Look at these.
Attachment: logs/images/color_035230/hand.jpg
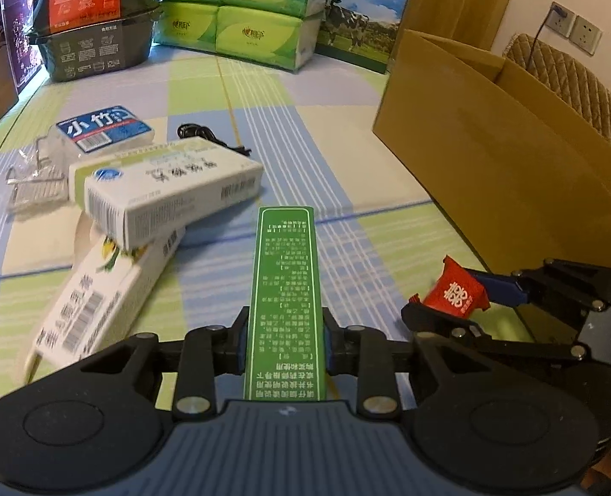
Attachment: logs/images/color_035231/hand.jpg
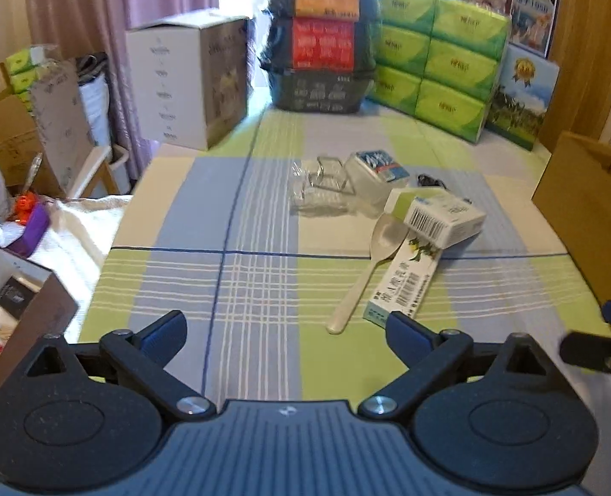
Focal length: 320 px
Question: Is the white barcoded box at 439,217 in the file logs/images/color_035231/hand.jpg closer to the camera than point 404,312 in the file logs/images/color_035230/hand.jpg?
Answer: No

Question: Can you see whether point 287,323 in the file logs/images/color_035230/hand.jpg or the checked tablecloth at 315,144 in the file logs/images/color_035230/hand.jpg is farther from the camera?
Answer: The checked tablecloth at 315,144 in the file logs/images/color_035230/hand.jpg

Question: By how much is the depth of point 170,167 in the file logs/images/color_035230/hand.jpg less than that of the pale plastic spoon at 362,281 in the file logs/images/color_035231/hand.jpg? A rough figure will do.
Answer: 108mm

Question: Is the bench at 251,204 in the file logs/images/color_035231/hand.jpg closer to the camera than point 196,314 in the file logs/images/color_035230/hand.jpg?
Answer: No

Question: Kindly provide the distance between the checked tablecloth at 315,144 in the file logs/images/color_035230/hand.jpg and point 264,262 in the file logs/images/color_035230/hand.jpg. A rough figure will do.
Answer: Around 198mm

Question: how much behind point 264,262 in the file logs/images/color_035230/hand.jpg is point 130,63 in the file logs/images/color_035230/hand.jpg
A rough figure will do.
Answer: Around 207mm

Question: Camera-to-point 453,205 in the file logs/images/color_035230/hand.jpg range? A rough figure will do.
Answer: Around 269mm

